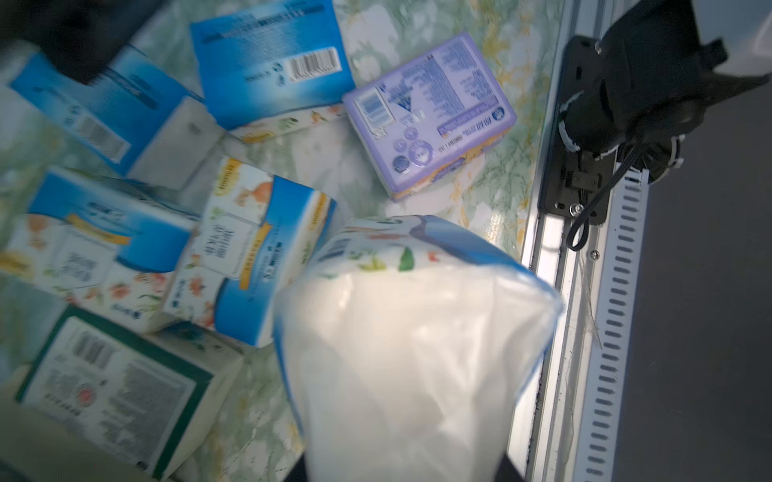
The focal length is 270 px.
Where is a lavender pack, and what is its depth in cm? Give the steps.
Position in the image: (431, 117)
Opposite edges: (366, 150), (496, 81)
Span in pixels = sqrt((496 - 366)^2 + (150 - 81)^2) = 147 px
Actual span: about 12.8 cm
Depth = focal length * actual span / span in pixels = 270 * 12.8 / 147 = 23.5 cm
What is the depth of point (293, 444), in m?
0.273
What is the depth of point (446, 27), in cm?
30.7
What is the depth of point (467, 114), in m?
0.235
